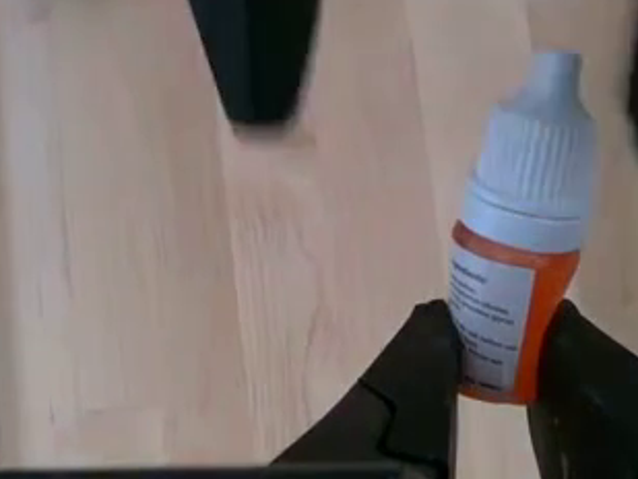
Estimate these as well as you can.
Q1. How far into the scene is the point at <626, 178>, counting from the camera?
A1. 21.4 cm

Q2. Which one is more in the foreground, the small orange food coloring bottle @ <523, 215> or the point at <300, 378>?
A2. The small orange food coloring bottle @ <523, 215>

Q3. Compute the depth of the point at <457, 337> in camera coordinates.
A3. 9.3 cm

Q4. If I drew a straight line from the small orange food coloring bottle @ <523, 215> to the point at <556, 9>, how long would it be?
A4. 17.1 cm

